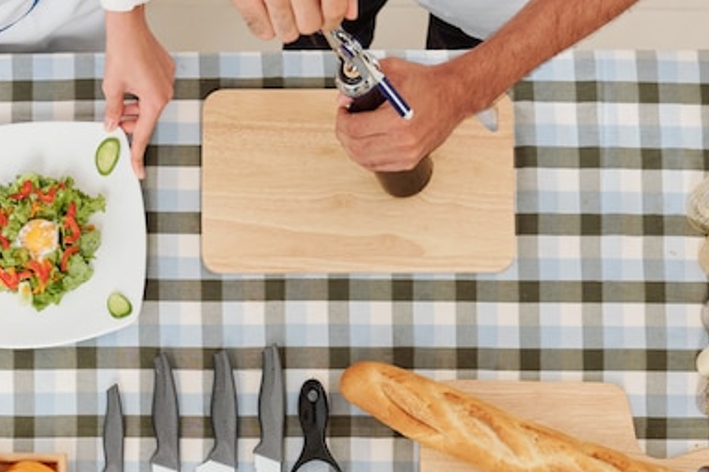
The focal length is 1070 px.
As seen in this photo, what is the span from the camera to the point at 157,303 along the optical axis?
1.27 meters

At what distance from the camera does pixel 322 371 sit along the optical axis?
1267 mm

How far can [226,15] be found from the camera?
6.97 feet

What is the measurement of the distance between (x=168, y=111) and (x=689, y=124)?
621mm

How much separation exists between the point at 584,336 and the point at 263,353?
15.0 inches

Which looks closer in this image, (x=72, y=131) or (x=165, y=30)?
(x=72, y=131)

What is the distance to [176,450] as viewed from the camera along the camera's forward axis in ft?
4.01

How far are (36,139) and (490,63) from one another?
54cm

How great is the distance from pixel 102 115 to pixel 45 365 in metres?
0.31

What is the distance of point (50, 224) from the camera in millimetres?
1212

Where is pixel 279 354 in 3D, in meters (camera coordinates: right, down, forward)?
(-0.09, 0.14, 1.26)

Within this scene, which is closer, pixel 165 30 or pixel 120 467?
pixel 120 467

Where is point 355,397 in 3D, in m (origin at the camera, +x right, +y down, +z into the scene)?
(0.00, 0.18, 1.21)

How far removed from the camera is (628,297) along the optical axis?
4.21 ft

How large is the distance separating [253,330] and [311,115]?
0.87ft

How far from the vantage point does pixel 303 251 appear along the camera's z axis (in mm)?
1264

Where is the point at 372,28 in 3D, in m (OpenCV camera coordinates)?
(0.03, -0.34, 1.78)

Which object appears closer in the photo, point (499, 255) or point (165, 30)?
point (499, 255)

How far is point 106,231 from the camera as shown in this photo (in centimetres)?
125

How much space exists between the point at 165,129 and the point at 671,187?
23.9 inches

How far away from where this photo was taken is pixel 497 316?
4.20 feet
